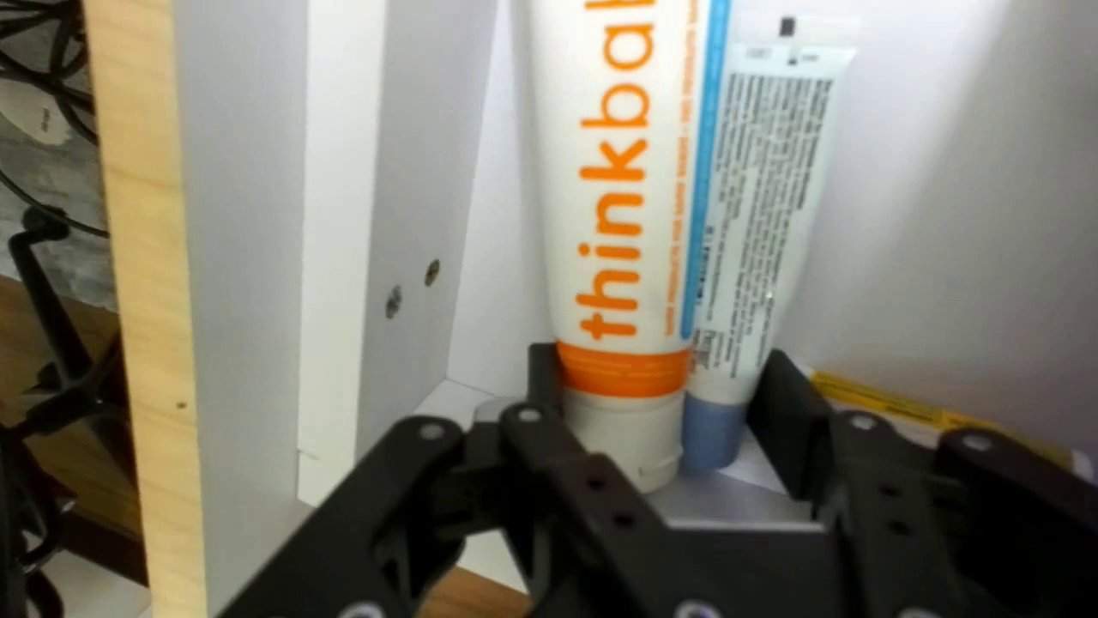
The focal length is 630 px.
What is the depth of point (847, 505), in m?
0.093
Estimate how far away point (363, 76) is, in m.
0.117
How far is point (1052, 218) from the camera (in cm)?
13.7
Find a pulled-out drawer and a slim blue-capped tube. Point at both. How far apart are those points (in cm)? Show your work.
Pulled-out drawer: pixel (245, 257), depth ≈ 11.8 cm
Slim blue-capped tube: pixel (759, 206), depth ≈ 14.3 cm
Difference across the image ≈ 10.6 cm
Depth difference = 14.3 - 11.8 = 2.5 cm
Distance = √(difference across the image² + depth difference²) = √(10.6² + 2.5²) = 10.9 cm
